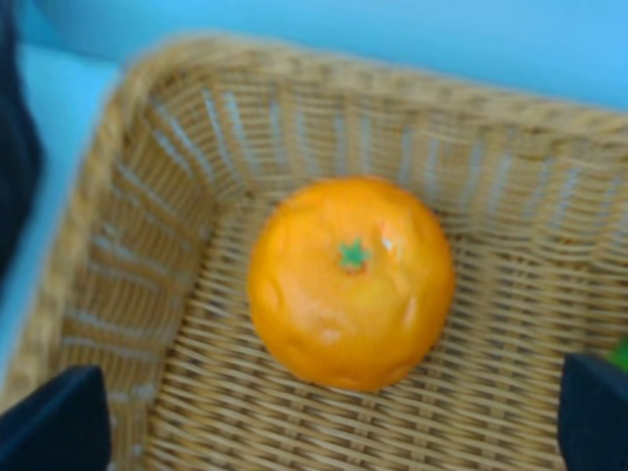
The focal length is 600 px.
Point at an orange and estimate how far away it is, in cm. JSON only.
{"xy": [351, 284], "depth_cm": 20.3}
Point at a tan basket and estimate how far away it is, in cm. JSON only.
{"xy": [221, 123], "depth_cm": 24.3}
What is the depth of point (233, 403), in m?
0.24
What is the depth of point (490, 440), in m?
0.23
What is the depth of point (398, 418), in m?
0.24
